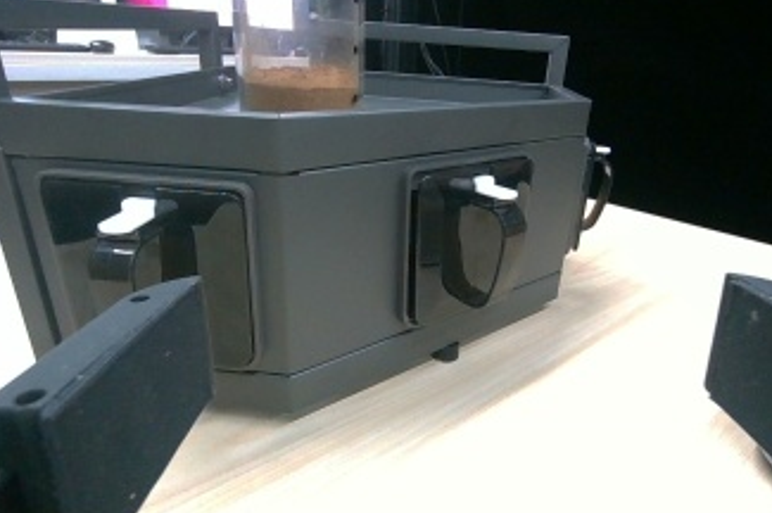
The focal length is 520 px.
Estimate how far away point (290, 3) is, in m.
0.208
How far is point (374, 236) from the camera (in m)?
0.224
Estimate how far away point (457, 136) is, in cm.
23.4
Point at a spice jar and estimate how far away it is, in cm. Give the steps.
Pixel: (298, 3)
Edges: (236, 39), (362, 39)
Span in the image = 362 − 236 = 126 px
True span ≈ 5.3 cm
Distance from the camera = focal length × true span ÷ span in the image = 520 × 5.3 ÷ 126 = 21.9 cm
